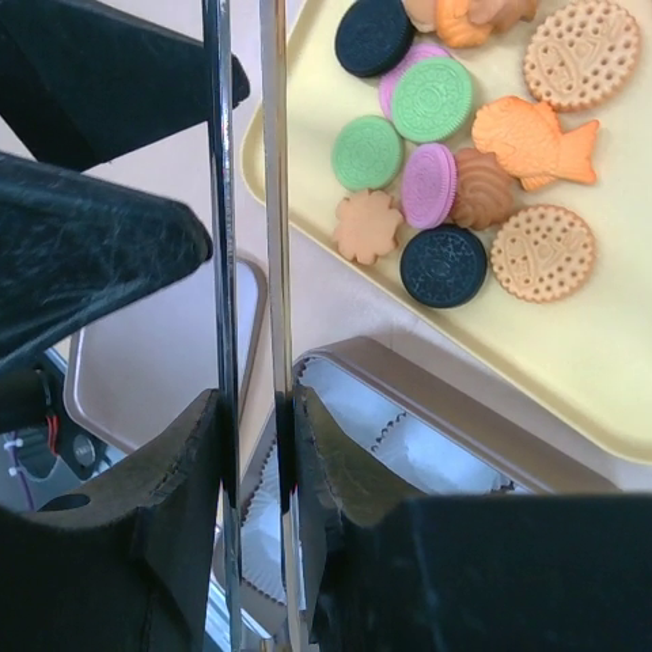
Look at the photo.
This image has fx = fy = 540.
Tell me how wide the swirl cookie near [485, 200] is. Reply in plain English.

Side to side, the width of the swirl cookie near [485, 200] is about 26 millimeters.

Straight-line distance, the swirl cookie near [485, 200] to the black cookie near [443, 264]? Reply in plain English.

The direct distance between the swirl cookie near [485, 200] and the black cookie near [443, 264] works out to 40 millimeters.

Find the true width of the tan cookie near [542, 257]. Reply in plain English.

Width-wise, the tan cookie near [542, 257] comes in at 48 millimeters.

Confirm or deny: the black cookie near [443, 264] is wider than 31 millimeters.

Yep.

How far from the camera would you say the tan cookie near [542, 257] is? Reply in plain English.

The z-distance from the camera to the tan cookie near [542, 257] is 267 millimeters.

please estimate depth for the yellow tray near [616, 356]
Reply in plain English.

From the lens, the yellow tray near [616, 356] is about 262 millimeters away.

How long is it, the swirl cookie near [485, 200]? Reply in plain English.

In real life, the swirl cookie near [485, 200] is about 38 millimeters long.

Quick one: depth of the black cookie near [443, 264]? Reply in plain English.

Relative to the camera, the black cookie near [443, 264] sits at a depth of 292 millimeters.

